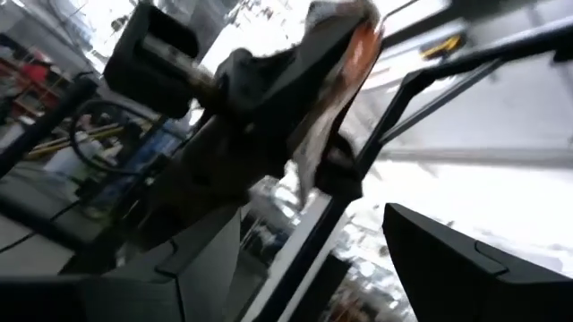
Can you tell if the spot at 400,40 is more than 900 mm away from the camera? yes
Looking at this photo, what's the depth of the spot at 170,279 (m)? It's 0.056 m away.
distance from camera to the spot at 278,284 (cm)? Looks like 60.8 cm.
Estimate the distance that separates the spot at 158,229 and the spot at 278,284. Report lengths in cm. Close to 43.8 cm.
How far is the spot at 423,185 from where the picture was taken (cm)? About 307.4 cm.
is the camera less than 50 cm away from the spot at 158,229 yes
